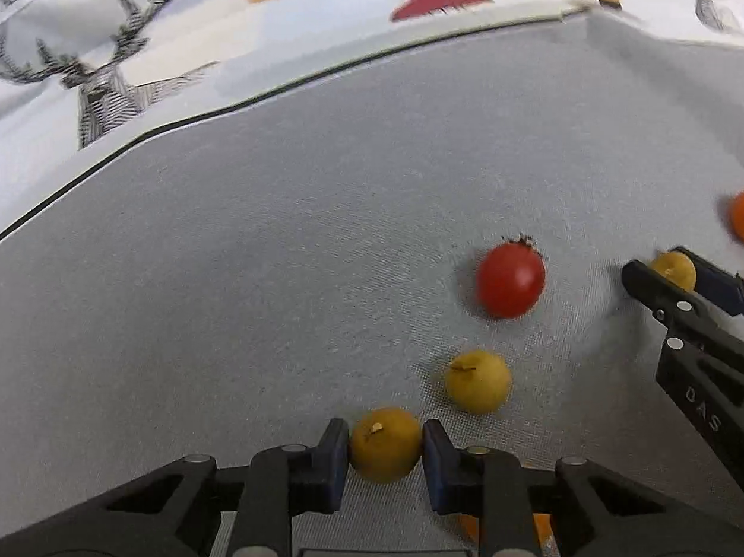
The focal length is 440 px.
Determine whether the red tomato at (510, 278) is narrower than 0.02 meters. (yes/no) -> No.
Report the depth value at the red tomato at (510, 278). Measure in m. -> 0.176
